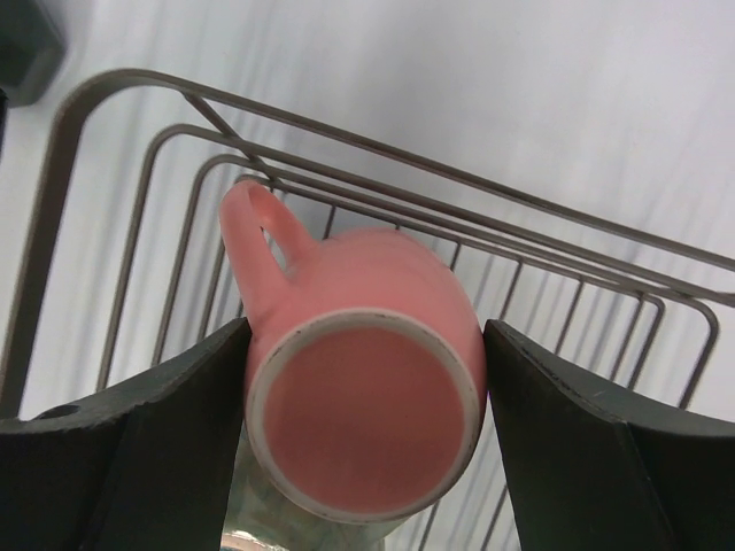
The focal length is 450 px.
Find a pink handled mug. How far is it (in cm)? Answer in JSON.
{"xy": [365, 390], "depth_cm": 10.7}
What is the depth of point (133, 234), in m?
0.227
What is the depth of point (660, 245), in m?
0.226
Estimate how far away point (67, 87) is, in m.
0.217
